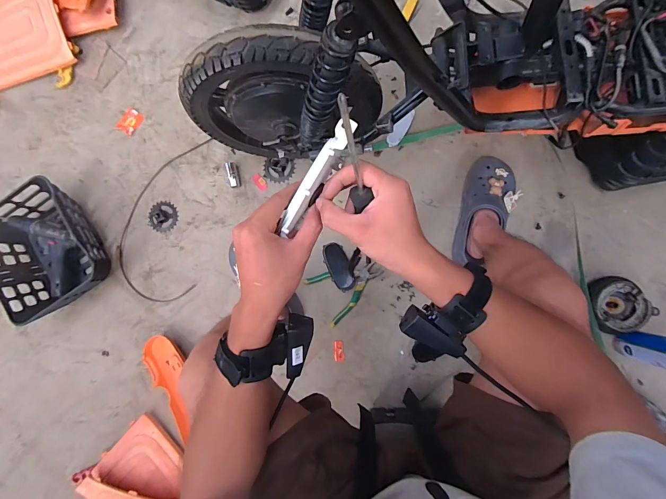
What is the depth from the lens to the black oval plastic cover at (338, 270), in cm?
82.9
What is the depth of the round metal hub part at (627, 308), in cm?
73.7
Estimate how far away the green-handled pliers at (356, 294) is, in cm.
82.8
